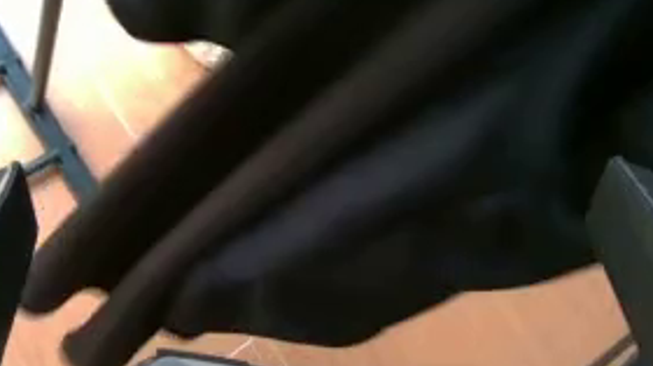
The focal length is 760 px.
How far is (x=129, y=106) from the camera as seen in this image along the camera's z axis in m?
1.19

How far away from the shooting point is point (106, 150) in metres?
1.17

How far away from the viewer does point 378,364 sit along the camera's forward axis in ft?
4.11

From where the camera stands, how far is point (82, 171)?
3.687 ft

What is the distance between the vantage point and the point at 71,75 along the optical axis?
116.9 cm

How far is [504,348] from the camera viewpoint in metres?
1.35

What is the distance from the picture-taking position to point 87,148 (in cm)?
115.3
